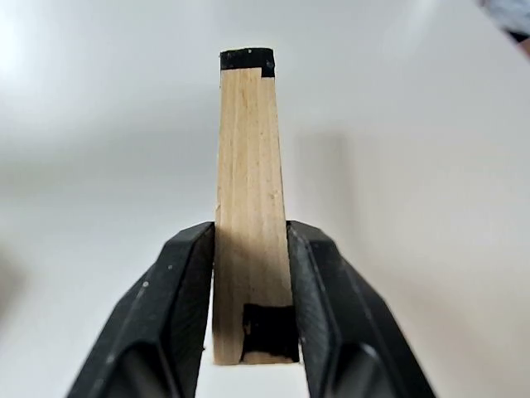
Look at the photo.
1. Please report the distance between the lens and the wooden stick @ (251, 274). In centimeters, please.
~8.9 cm
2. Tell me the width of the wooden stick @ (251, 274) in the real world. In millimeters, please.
~26 mm
